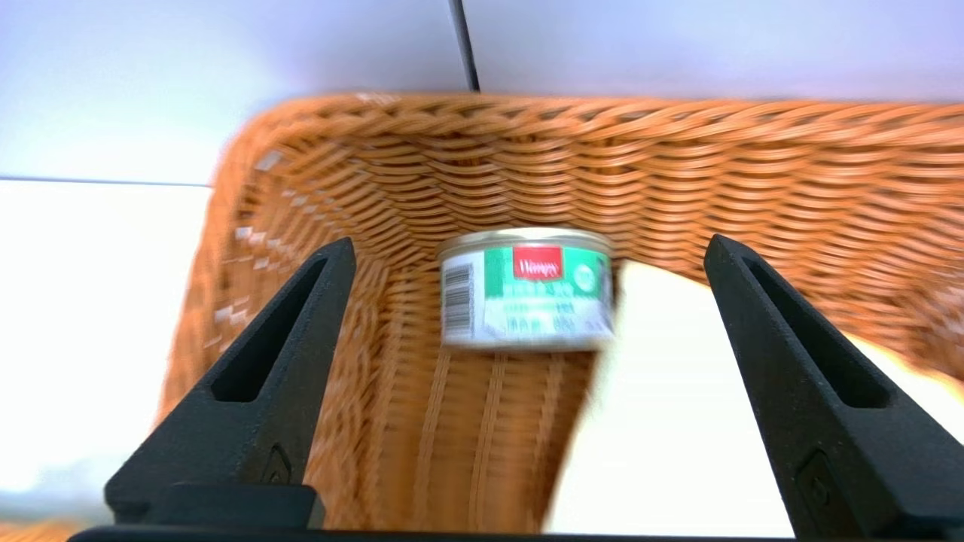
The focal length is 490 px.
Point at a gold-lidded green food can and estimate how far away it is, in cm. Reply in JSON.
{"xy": [527, 275], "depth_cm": 18.6}
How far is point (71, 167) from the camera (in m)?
0.256
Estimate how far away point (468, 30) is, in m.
0.142
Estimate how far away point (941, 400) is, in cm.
17.6
